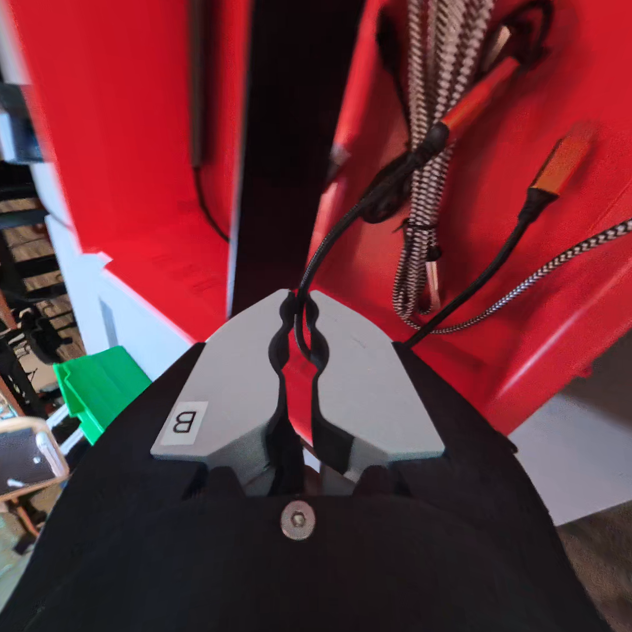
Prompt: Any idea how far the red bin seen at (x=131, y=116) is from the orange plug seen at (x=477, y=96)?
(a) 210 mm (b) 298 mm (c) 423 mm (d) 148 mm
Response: a

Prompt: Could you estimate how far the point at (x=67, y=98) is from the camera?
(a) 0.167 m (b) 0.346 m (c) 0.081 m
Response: a

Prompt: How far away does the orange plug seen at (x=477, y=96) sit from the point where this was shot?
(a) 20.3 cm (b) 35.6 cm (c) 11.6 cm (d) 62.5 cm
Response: c

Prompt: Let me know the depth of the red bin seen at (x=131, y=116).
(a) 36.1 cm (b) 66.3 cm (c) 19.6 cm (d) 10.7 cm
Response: c

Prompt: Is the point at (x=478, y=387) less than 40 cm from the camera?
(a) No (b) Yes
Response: b

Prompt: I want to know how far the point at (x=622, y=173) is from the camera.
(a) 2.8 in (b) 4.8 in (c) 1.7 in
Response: b

